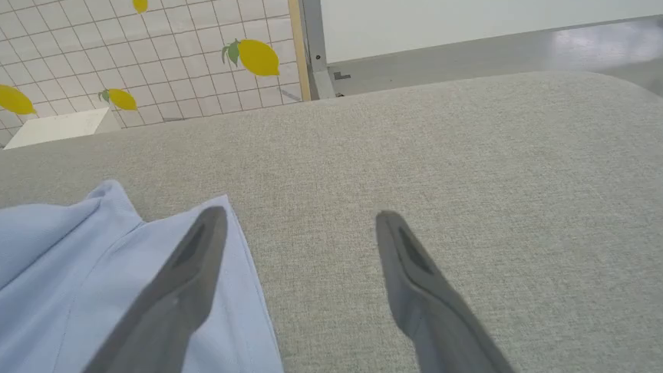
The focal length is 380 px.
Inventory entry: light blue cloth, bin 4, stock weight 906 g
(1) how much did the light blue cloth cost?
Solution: Can't tell what the cloth cost from a photo.
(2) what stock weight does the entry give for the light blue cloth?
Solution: The entry gives a stock weight of 906 g.
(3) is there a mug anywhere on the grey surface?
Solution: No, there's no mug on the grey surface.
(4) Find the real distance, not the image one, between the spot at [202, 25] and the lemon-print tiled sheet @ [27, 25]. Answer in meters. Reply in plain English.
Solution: Estimated: 0.357 metres.
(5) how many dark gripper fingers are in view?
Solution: Two dark gripper fingers are in view.
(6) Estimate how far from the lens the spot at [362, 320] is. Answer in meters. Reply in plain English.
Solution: That's 0.195 metres.
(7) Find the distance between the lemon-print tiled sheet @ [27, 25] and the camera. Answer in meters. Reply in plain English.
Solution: I'd estimate 0.682 metres.
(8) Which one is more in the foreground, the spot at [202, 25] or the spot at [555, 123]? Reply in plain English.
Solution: The spot at [555, 123] is closer.
